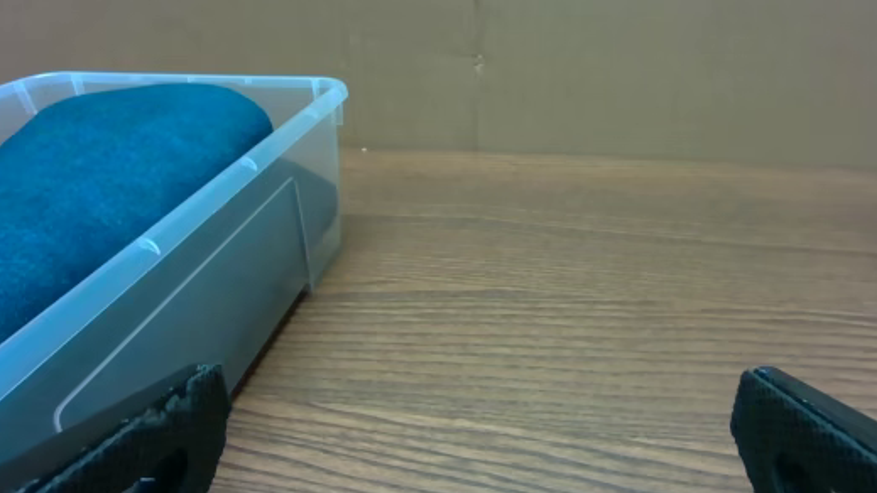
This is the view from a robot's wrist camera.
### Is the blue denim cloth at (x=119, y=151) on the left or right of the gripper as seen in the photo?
left

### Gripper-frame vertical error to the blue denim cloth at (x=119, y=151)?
down by 34 mm

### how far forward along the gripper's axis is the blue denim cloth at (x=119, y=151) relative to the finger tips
around 216 mm

